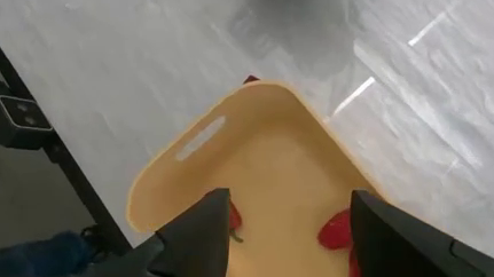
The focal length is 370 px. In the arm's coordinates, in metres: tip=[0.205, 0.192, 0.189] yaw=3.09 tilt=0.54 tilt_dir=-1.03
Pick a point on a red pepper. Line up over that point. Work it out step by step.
Red pepper: at (334, 235)
Spot straight below the gripper: (347, 181)
Offset right in the image ≈ -0.010 m
Offset up in the image ≈ -0.041 m
Image right, in the arm's axes = (cos(yaw), sin(yaw)) = (cos(3.09), sin(3.09)) = (-0.999, 0.052)
Image up, in the arm's axes = (-sin(yaw), cos(yaw)) = (-0.052, -0.999)
Move = offset right × image right + offset up × image up = -0.010 × (-0.999, 0.052) + (-0.041) × (-0.052, -0.999) = (0.012, 0.040) m
New position = tip + move = (0.205, 0.192) + (0.012, 0.040) = (0.217, 0.232) m
Length of the move = √(0.012² + 0.040²) = 0.042 m
Lined up before the move (within 0.02 m)? 0.042 ≥ 0.02, so no
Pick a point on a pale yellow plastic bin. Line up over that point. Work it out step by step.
Pale yellow plastic bin: at (260, 149)
Spot straight below the gripper: (347, 181)
Offset right in the image ≈ -0.073 m
Offset up in the image ≈ 0.026 m
Image right, in the arm's axes = (cos(yaw), sin(yaw)) = (cos(3.09), sin(3.09)) = (-0.999, 0.052)
Image up, in the arm's axes = (-sin(yaw), cos(yaw)) = (-0.052, -0.999)
Move = offset right × image right + offset up × image up = -0.073 × (-0.999, 0.052) + 0.026 × (-0.052, -0.999) = (0.072, -0.030) m
New position = tip + move = (0.205, 0.192) + (0.072, -0.030) = (0.277, 0.162) m
Length of the move = √(0.072² + (-0.030)²) = 0.078 m
Lined up before the move (within 0.02 m)? 0.078 ≥ 0.02, so no
